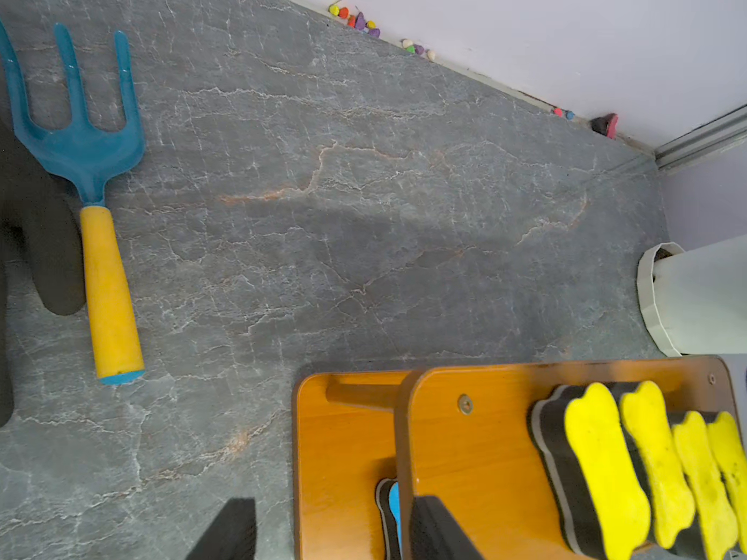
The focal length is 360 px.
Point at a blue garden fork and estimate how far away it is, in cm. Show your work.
Pixel: (84, 153)
Endpoints: (55, 26), (143, 361)
Size in the image = √((143 - 55)² + (361 - 26)²) = 346 px
True size ≈ 20.4 cm
Distance from the camera = focal length × true size / size in the image = 360 × 20.4 / 346 = 21.2 cm
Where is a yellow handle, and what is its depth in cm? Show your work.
Pixel: (110, 306)
Endpoints: (88, 206), (123, 383)
Size in the image = √((123 - 88)² + (383 - 206)²) = 180 px
True size ≈ 10.3 cm
Distance from the camera = focal length × true size / size in the image = 360 × 10.3 / 180 = 20.6 cm
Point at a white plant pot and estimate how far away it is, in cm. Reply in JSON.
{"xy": [714, 306], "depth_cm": 43.7}
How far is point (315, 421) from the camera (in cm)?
26.8
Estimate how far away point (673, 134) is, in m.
0.600
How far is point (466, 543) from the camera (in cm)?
7.6
